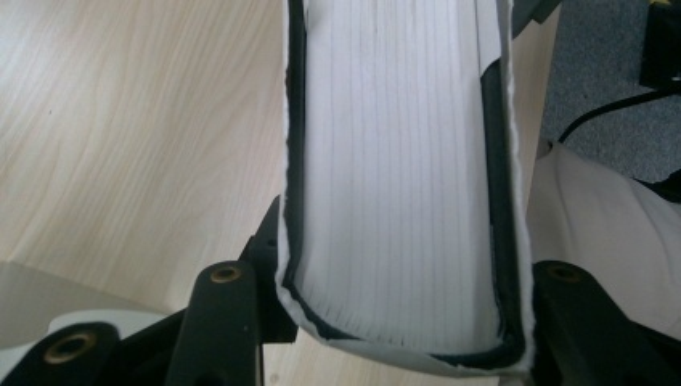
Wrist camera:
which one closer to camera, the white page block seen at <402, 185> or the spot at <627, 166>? The white page block seen at <402, 185>
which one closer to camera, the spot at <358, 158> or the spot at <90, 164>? The spot at <358, 158>
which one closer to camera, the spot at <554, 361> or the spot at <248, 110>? The spot at <554, 361>
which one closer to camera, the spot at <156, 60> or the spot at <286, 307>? The spot at <286, 307>
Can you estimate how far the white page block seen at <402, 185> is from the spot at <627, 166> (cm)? ~126.9 centimetres
